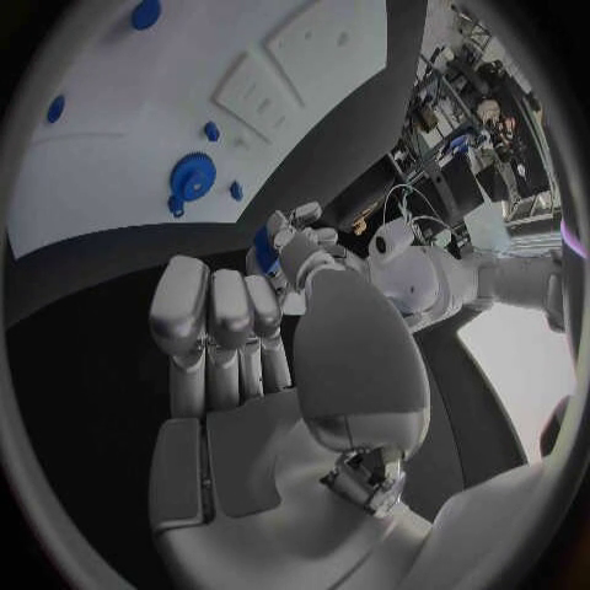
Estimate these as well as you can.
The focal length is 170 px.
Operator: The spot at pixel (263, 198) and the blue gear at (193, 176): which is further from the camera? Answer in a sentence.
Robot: The spot at pixel (263, 198) sits farther back.
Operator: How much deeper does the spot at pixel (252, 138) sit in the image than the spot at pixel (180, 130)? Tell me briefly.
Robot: Roughly 2.7 inches.
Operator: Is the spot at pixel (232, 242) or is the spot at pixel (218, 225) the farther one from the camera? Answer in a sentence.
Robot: The spot at pixel (232, 242) is more distant.
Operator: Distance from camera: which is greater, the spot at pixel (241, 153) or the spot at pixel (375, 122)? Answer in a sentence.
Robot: The spot at pixel (375, 122) sits farther back.
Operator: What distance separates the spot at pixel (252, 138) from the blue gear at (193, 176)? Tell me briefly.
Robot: 3.5 inches
